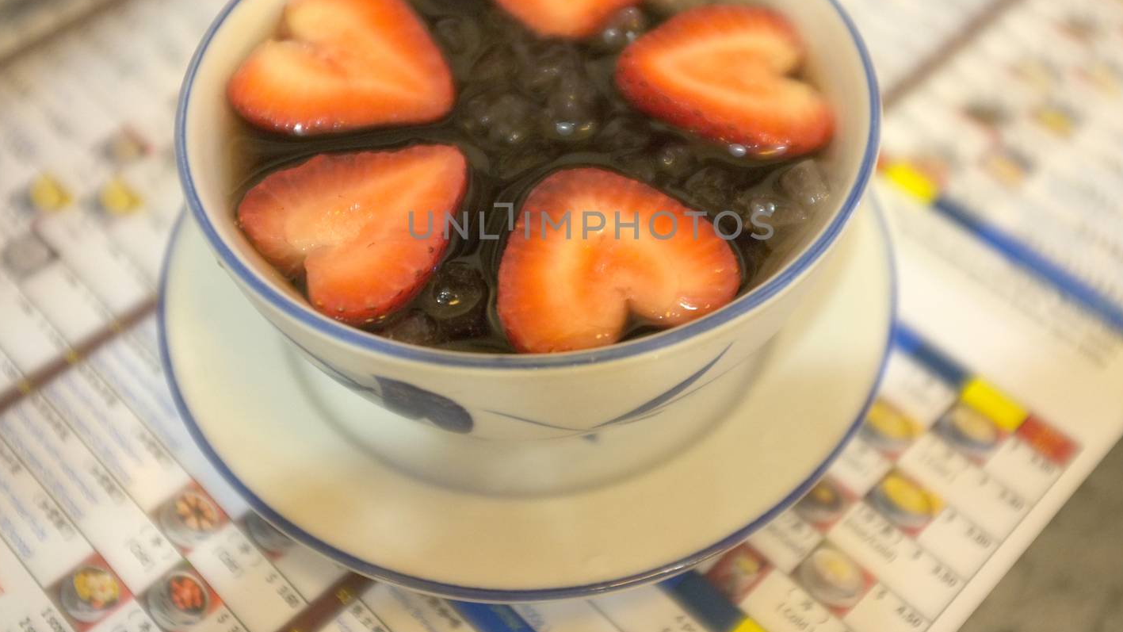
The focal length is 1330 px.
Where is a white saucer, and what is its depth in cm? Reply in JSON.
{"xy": [516, 535], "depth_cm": 23.0}
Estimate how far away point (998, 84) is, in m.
0.335
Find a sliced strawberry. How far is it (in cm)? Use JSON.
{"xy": [606, 262], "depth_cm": 22.7}
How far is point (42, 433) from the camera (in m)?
0.261
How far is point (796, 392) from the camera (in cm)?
25.0
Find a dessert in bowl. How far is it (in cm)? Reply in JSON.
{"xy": [528, 157], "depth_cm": 24.6}
